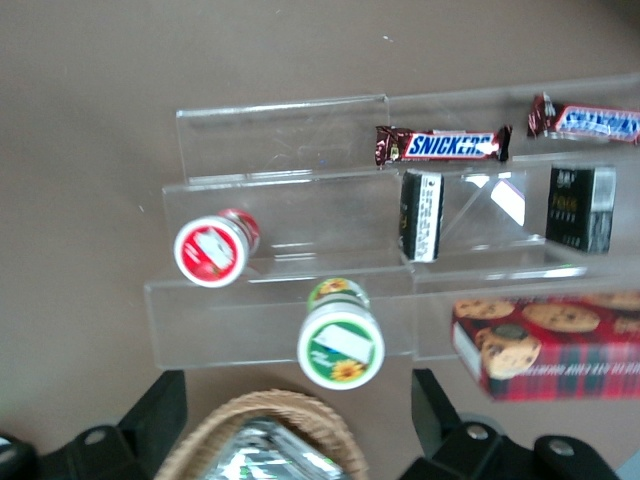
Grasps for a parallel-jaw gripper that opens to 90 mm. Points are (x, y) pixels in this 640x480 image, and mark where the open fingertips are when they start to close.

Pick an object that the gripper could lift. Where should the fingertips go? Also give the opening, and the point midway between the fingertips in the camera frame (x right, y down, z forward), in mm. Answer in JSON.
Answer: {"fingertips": [[421, 114], [460, 179]], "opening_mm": 85, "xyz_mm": [130, -104, 429]}

